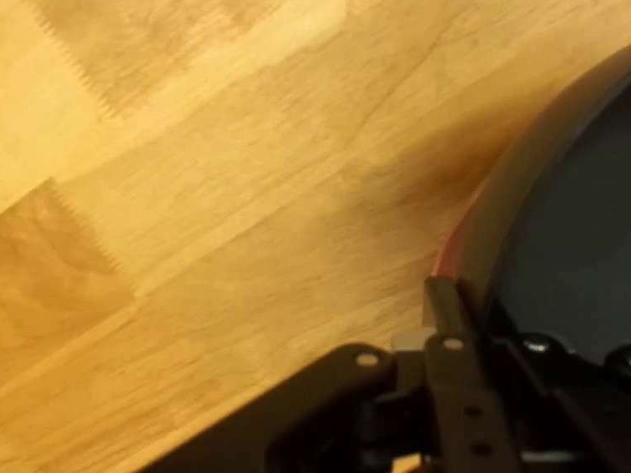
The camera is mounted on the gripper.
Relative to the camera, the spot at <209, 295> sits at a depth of 0.34 m.
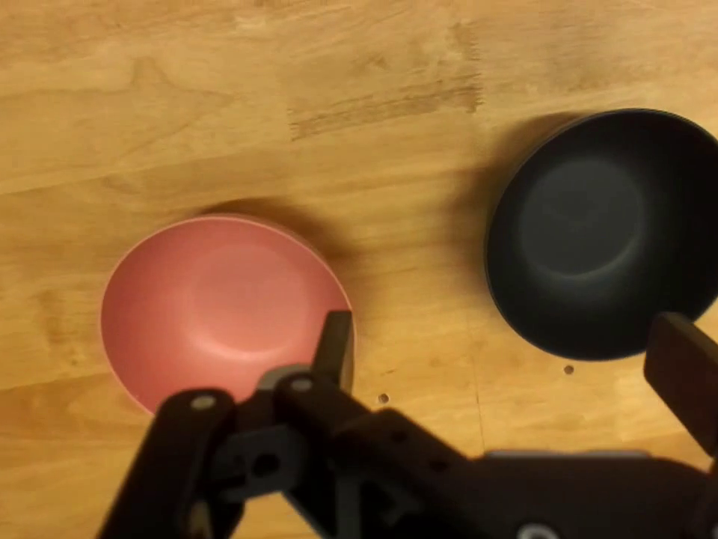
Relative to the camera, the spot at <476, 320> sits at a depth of 0.44 m.
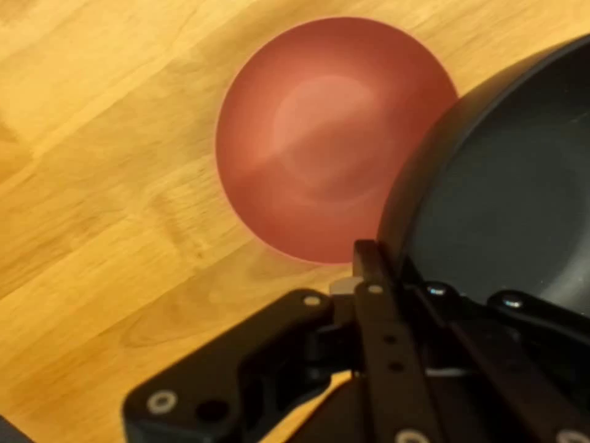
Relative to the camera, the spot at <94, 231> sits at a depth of 0.39 m.
